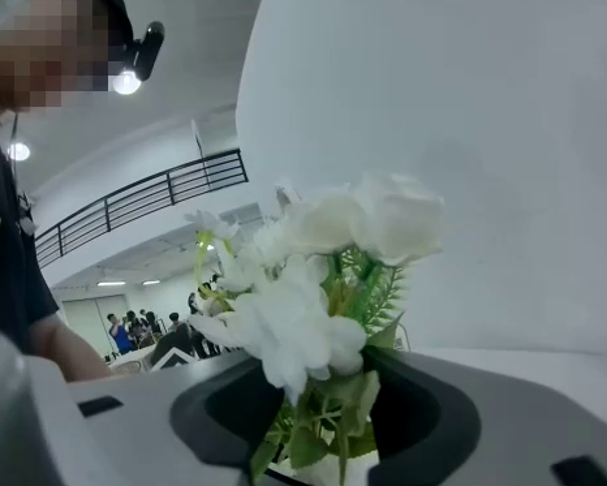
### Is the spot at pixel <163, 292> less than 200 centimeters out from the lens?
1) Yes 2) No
2)

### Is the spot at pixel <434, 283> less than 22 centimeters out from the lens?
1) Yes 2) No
2)

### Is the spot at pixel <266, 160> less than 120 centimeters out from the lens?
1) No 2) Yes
1)

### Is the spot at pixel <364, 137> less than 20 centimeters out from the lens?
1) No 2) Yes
1)

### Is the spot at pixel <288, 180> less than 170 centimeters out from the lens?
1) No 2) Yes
2)

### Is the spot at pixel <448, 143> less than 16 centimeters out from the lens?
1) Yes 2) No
2)

